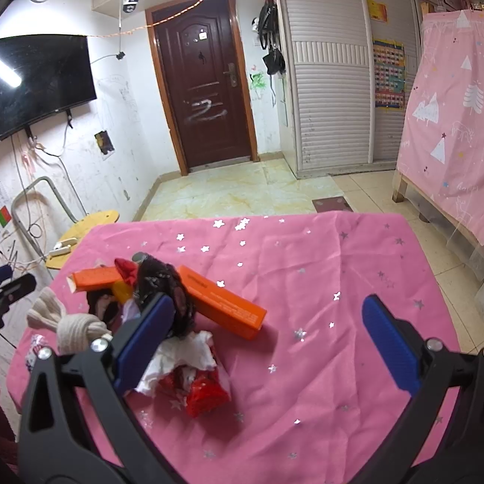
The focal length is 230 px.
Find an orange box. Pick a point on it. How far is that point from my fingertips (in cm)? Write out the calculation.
Where the fingertips would meet: at (269, 298), depth ≈ 12.9 cm
Orange box: at (237, 315), depth ≈ 18.3 cm
Forward = object depth − fingertip depth = 18.3 − 12.9 = 5.4 cm
Right of the fingertips ≈ -2.6 cm
Down from the fingertips ≈ 3.0 cm
Total distance = √(forward² + right² + down²) = √(5.4² + (-2.6)² + 3.0²) = 6.7 cm
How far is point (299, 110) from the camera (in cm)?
165.2
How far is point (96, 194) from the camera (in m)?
1.25
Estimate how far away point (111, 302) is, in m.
0.21
